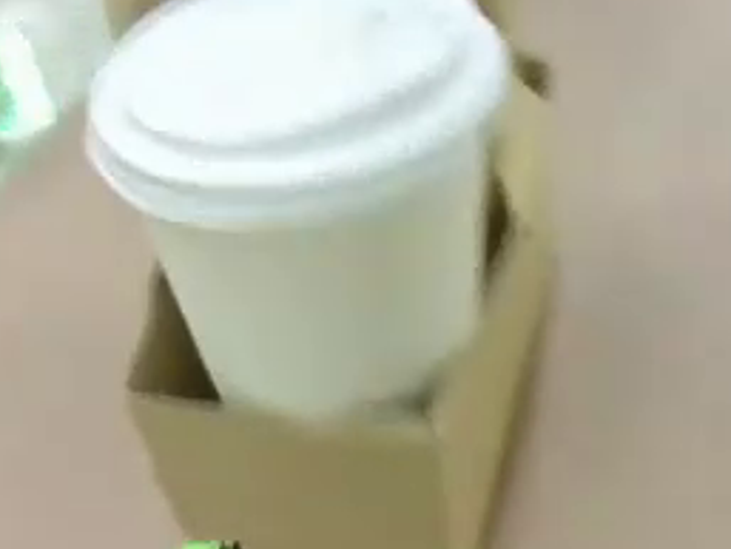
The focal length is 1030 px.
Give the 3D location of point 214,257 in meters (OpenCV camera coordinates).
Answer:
(-0.032, -0.004, 0.216)

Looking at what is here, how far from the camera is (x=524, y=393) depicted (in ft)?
1.175

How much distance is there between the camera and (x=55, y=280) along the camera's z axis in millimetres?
438

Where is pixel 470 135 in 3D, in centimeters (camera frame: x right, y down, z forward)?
(2.0, -2.7, 20.1)

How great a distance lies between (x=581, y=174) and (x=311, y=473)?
239 millimetres

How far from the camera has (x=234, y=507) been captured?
0.911 ft

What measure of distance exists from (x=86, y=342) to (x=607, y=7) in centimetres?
34.8

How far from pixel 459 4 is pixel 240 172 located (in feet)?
0.186

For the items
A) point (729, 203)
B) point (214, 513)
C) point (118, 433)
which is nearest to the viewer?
point (214, 513)

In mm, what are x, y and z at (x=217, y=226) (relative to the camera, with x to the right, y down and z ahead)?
(-29, -10, 202)

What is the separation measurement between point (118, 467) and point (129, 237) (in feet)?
0.429

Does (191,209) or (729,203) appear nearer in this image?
(191,209)

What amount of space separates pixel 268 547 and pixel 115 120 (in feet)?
0.451

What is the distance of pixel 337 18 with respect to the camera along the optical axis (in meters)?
0.209

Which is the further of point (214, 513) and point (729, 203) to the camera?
point (729, 203)

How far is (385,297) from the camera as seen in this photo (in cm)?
22.6

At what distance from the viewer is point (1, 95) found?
0.766 m

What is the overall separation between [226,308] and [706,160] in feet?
0.962

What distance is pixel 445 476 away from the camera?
25.2cm

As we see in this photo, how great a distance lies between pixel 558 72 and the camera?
20.38 inches

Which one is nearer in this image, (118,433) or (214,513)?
(214,513)

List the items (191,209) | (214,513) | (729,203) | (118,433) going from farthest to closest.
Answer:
(729,203), (118,433), (214,513), (191,209)

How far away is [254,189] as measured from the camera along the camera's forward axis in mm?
192
